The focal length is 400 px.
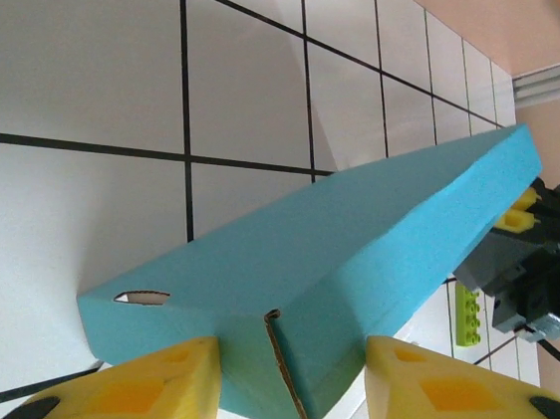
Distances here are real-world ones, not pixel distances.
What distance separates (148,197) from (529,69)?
0.647 m

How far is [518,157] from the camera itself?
0.191m

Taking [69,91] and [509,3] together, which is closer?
[69,91]

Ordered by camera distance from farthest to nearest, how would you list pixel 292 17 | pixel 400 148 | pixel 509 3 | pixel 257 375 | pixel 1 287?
pixel 509 3 → pixel 400 148 → pixel 292 17 → pixel 1 287 → pixel 257 375

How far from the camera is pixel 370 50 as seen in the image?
0.347 meters

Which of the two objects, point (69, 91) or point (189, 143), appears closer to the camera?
point (69, 91)

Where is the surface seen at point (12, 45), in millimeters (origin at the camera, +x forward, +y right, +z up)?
(162, -110, 68)

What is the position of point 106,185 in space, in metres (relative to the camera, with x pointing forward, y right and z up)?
(0.183, -0.081, 0.011)

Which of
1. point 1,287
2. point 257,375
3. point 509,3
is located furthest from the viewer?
point 509,3

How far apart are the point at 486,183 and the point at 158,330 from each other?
0.139m

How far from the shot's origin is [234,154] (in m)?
0.236

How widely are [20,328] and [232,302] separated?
112mm

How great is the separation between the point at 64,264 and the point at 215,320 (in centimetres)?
10.7

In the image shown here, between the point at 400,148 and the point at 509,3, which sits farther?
the point at 509,3

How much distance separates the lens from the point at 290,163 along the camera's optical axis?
267 mm

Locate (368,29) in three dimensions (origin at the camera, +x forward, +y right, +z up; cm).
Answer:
(34.8, 7.8, 16.0)

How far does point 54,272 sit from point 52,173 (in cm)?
4.2

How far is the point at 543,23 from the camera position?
1.550ft

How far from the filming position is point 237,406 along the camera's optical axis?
97 mm

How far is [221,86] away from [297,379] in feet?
0.620

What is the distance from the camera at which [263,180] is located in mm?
249

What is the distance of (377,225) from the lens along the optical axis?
0.120 metres

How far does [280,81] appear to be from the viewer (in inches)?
10.50
